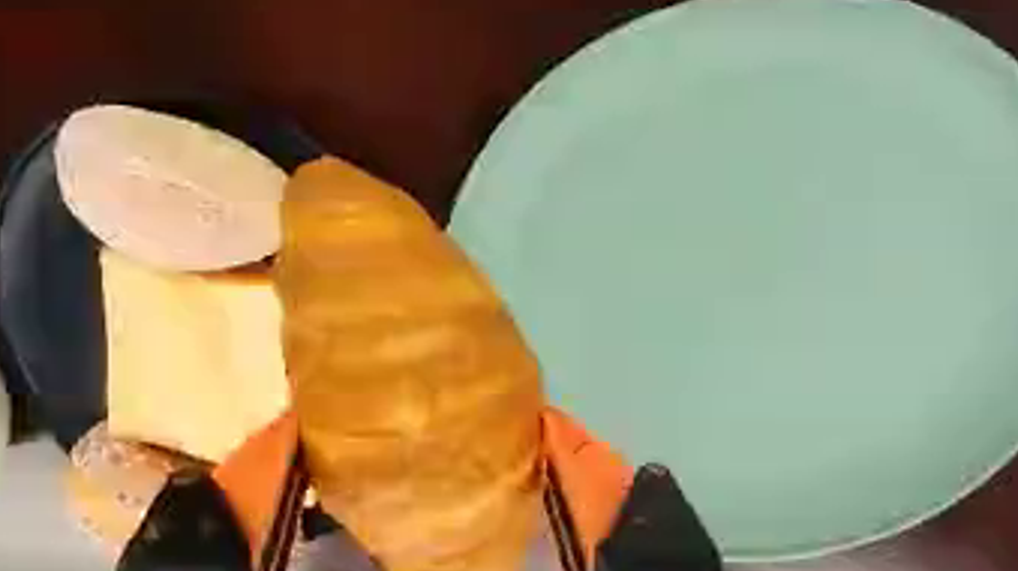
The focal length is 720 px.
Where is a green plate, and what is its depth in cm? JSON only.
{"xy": [785, 229], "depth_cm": 29.6}
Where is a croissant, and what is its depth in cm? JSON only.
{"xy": [409, 365], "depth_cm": 16.5}
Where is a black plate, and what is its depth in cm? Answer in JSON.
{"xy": [43, 253], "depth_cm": 38.5}
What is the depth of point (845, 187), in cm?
28.4
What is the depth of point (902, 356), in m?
0.30
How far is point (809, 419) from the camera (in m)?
0.32
